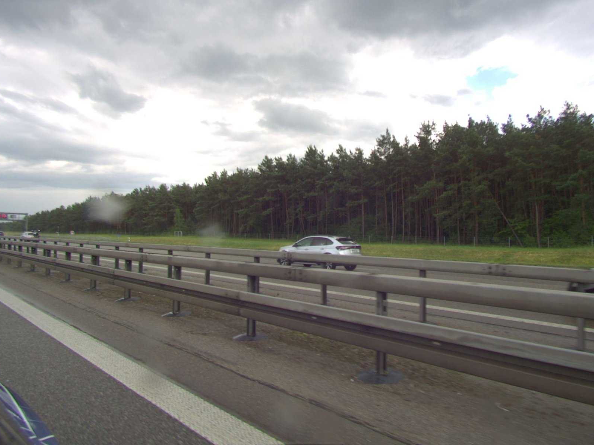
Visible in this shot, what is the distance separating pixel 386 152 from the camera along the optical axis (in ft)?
172

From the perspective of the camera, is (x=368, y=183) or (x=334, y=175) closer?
(x=368, y=183)

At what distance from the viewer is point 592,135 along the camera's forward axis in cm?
3417

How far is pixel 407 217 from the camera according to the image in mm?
55922

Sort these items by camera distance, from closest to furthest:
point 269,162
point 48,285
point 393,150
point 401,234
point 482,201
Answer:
point 48,285 → point 482,201 → point 393,150 → point 401,234 → point 269,162

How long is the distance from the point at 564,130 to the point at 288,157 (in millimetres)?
45621

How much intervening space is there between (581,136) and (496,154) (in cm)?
891

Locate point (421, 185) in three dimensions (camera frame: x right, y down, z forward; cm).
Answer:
(1641, -479, 4814)

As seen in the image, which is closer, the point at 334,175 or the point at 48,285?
the point at 48,285

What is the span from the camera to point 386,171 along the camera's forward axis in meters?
51.9

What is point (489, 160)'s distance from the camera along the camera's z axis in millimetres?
45191

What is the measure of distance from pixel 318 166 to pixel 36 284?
51840 millimetres

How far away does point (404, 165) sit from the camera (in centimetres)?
4924

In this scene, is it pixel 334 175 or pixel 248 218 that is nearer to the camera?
pixel 334 175

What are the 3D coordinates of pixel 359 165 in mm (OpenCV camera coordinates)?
(9171, -8109, 53655)

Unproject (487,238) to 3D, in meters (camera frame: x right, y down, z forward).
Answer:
(21.98, 1.77, 41.91)

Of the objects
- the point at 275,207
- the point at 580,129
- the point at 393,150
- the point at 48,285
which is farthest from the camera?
the point at 275,207

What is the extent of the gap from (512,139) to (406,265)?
140 feet

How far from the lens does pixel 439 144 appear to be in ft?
144

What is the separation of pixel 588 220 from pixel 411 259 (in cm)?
4255

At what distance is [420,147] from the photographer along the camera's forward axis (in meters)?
47.1

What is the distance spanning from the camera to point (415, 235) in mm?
52538

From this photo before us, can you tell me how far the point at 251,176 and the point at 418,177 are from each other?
128 ft
